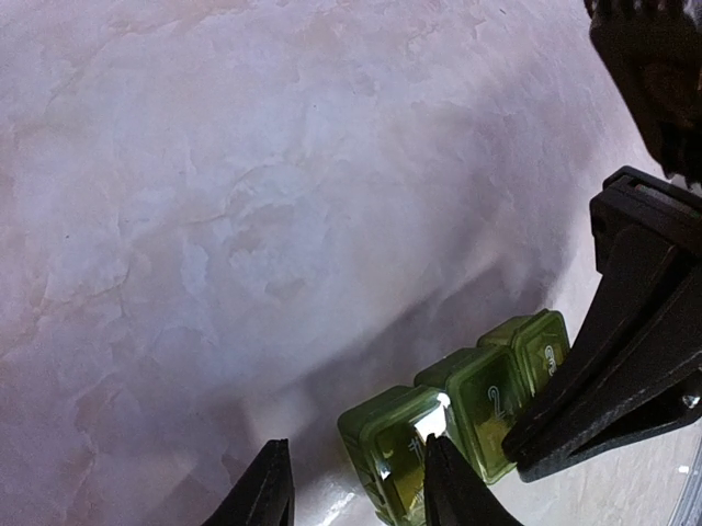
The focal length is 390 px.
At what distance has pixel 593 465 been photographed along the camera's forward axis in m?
0.165

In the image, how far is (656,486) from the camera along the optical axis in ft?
0.668

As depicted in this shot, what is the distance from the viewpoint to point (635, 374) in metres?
0.076

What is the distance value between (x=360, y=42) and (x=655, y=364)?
0.153 metres

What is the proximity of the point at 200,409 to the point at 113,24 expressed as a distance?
5.15 inches

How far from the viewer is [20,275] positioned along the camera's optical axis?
0.260ft

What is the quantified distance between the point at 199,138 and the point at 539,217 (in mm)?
150

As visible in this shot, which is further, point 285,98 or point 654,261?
point 285,98

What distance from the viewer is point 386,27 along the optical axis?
0.494 ft

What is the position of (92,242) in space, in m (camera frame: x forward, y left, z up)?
(0.090, 0.072, 0.006)

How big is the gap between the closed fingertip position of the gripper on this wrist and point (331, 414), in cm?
2.0

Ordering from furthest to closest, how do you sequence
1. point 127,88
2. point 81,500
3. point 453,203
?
point 453,203, point 127,88, point 81,500

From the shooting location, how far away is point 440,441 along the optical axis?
0.086 meters

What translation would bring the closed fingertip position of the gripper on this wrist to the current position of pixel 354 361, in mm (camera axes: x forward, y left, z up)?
(23, 0, 21)

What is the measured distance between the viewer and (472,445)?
10.1 cm

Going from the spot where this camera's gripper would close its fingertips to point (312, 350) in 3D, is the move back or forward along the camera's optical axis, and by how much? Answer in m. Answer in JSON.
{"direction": "forward", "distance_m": 0.018}

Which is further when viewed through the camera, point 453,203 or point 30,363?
point 453,203

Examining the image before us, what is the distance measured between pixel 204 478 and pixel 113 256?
0.067m

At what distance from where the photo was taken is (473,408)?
10.3cm

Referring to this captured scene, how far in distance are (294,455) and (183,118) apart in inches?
4.23

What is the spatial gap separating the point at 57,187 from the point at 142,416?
6.9cm

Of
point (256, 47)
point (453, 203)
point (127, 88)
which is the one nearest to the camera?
point (127, 88)

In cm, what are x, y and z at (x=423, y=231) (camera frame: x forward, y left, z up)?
(13.8, -2.6, 1.2)

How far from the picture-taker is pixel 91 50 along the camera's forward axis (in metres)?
0.095

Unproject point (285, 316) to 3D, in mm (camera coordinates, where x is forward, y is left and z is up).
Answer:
(111, 19, -15)

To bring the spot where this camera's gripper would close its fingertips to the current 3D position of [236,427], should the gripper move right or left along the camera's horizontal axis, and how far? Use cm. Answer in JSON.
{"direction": "left", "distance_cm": 3.4}
